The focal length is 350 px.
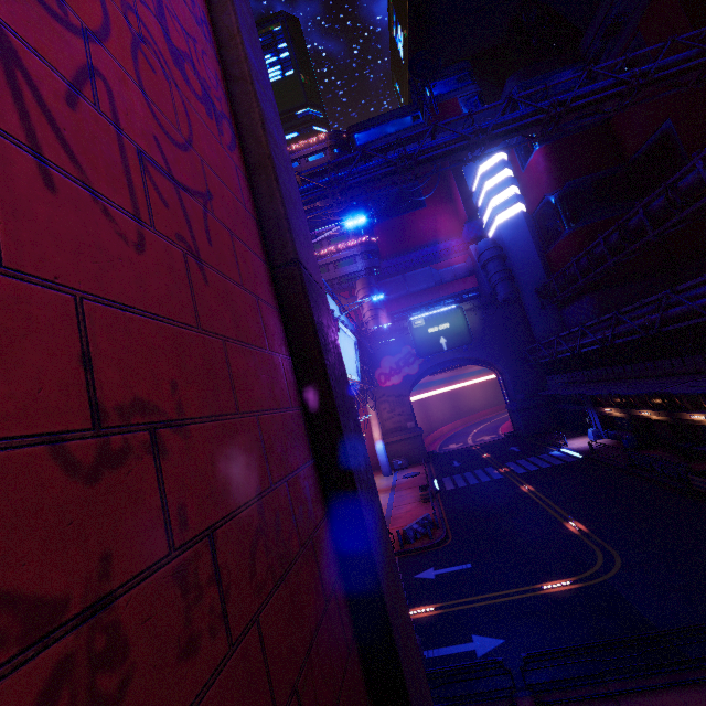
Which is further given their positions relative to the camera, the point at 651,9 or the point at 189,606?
the point at 651,9

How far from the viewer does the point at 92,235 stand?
4.59 feet

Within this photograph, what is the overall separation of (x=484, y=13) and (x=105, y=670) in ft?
301

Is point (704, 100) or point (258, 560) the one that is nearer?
point (258, 560)

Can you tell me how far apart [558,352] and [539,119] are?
2103 centimetres

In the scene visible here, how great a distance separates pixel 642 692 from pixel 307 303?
13.2 metres

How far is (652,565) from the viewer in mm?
14023

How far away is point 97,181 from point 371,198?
66951 mm

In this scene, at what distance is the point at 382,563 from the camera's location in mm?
3488

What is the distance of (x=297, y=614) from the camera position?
85.4 inches

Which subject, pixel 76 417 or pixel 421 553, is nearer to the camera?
pixel 76 417

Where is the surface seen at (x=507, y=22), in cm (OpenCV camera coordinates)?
(2925, -6236, 6662)

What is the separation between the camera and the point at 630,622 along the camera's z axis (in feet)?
37.8

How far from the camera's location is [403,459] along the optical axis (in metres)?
44.3

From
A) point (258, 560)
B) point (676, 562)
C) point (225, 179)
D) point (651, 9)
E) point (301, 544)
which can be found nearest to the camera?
point (258, 560)

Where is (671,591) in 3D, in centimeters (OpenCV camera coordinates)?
(1115, 837, 1237)

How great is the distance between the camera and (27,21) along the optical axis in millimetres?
1382

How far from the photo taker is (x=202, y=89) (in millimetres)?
3184

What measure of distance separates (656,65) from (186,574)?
3408 cm

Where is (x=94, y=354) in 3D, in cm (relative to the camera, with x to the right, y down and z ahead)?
(-92, 1, 125)

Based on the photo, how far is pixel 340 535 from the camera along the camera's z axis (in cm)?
326

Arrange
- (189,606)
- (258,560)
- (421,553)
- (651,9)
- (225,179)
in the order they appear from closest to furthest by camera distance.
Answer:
(189,606) → (258,560) → (225,179) → (421,553) → (651,9)

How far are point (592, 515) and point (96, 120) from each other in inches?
984
